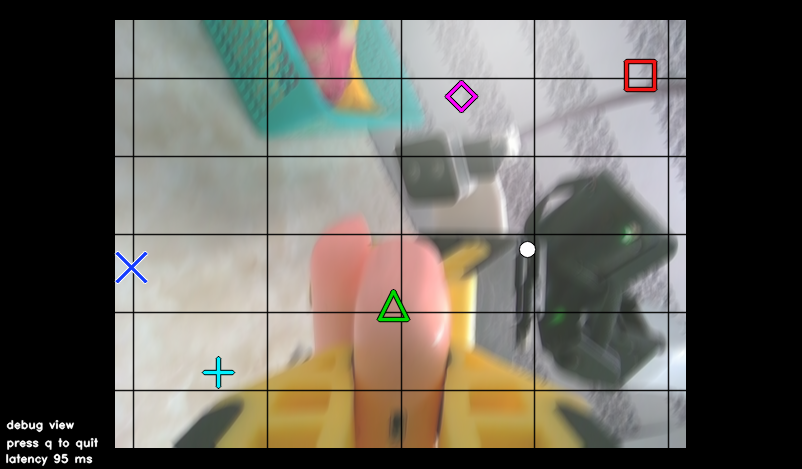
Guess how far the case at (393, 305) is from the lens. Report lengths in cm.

6.9cm

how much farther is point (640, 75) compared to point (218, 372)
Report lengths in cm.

29.4cm

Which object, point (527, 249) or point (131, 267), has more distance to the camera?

Point (131, 267)

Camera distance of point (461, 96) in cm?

65.3cm

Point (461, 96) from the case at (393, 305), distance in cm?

65.9cm

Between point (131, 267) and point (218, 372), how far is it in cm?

9.6cm

